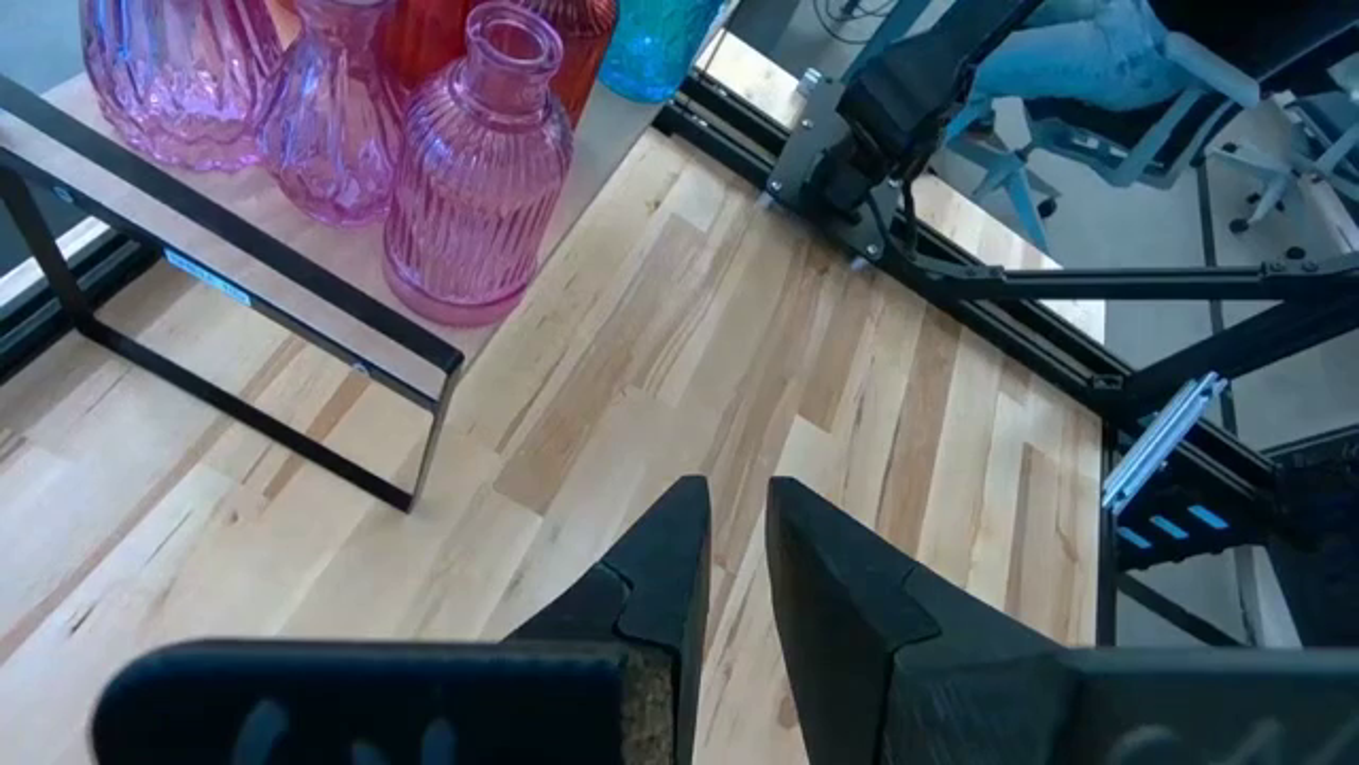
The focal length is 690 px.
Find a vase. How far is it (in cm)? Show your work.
Pixel: (489, 128)
Opposite edges: (404, 149), (562, 179)
Apparent size = √((562 - 404)² + (179 - 149)²) = 161 px
Actual size ≈ 5.5 cm
Distance from the camera = focal length · actual size / apparent size = 690 · 5.5 / 161 = 23.6 cm
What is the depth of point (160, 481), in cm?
35.7
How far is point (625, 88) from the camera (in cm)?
40.9
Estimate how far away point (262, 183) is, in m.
0.291
